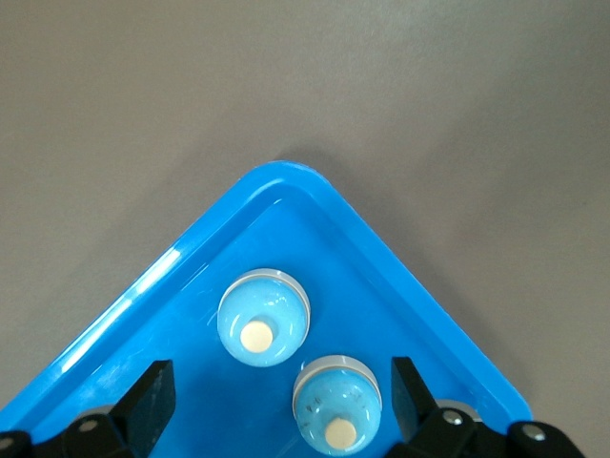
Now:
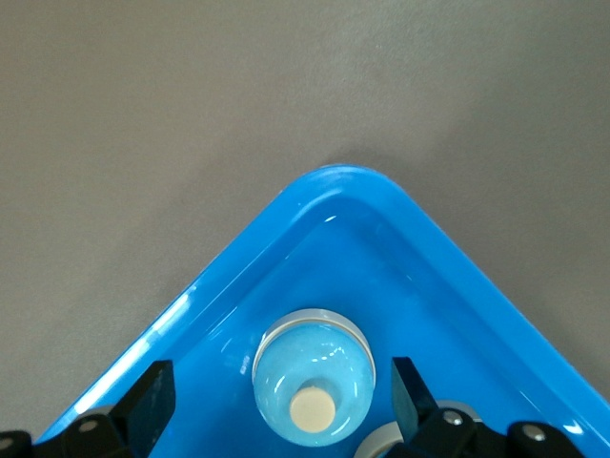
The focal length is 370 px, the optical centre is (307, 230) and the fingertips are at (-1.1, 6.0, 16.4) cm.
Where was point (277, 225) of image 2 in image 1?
[236, 204]
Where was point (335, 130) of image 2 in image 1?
[286, 132]
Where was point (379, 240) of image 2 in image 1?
[314, 220]
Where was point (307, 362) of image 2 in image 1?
[256, 304]
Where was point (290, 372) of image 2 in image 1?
[243, 311]
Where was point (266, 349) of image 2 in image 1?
[228, 295]
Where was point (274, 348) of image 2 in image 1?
[233, 294]
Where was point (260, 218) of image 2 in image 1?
[223, 198]
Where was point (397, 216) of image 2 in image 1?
[323, 201]
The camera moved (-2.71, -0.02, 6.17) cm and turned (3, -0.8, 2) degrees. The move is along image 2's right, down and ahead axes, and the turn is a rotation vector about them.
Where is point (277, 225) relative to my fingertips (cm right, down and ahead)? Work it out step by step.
In image 1: (236, 204)
Lens distortion: small
With the camera's turn undone = (236, 204) rotated by (-3, 0.8, -2) degrees = (241, 226)
Disparity in x = 241 - 277 = -36 px
Pixels from centre = 241 - 307 = -66 px
Depth = (focal length × move right - pixels from centre × move ahead) / disparity = (370 × (-2.71) - (-66) × 6.17) / (-36) = (-1002.7 - (-407.22)) / (-36) = -595.48 / (-36) = 16.5 cm
Right of the camera = (x - centre x) × depth / focal length = (277 - 307) × 16.5 / 370 = -1.3 cm
Down from the camera = (y - centre y) × depth / focal length = (225 - 230) × 16.5 / 370 = -0.2 cm
Offset = (right, down, depth) - fingertips = (-1.3, -0.2, 16.5) - (-1.1, 6.0, 16.4) = (-0.2, -6.2, 0.1) cm
If I closed now, would that point be between the fingertips? no
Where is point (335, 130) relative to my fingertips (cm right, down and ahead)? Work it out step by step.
In image 1: (286, 132)
Lens distortion: small
With the camera's turn undone = (286, 132) rotated by (-3, 0.8, -2) degrees = (288, 153)
Disparity in x = 288 - 335 = -47 px
Pixels from centre = 288 - 307 = -19 px
Depth = (focal length × move right - pixels from centre × move ahead) / disparity = (370 × (-2.71) - (-19) × 6.17) / (-47) = (-1002.7 - (-117.23)) / (-47) = -885.47 / (-47) = 18.8 cm
Right of the camera = (x - centre x) × depth / focal length = (335 - 307) × 18.8 / 370 = 1.4 cm
Down from the camera = (y - centre y) × depth / focal length = (130 - 230) × 18.8 / 370 = -5.1 cm
Offset = (right, down, depth) - fingertips = (1.4, -5.1, 18.8) - (-1.1, 6.0, 16.4) = (2.5, -11.1, 2.4) cm
If I closed now, would that point be between the fingertips? no
